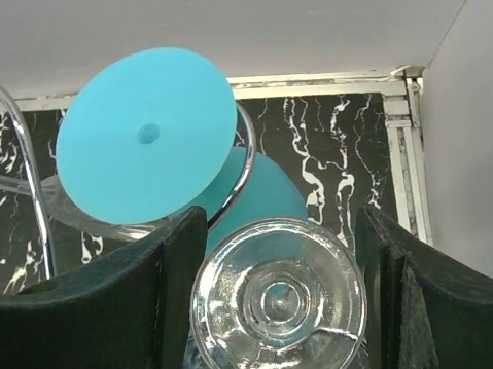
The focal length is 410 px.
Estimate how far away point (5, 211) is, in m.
0.491
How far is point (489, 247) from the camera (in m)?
0.381
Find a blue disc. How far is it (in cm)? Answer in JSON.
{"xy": [146, 134], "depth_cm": 16.0}
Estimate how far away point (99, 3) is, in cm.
41.4
